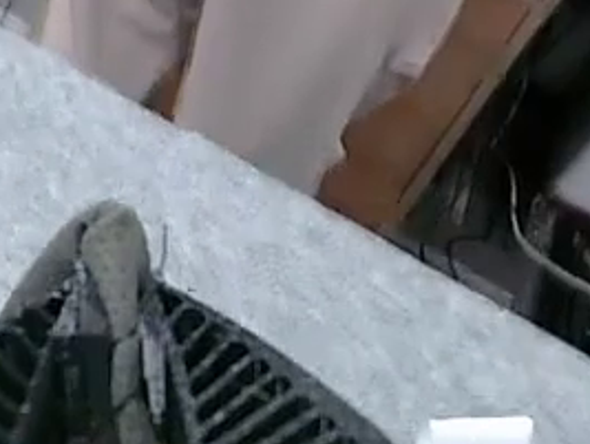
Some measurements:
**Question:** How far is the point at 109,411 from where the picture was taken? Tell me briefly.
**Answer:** Depth: 0.123 metres.

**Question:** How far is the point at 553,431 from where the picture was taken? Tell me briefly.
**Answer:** Depth: 0.443 metres.

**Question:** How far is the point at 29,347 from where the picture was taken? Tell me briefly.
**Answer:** Depth: 0.112 metres.

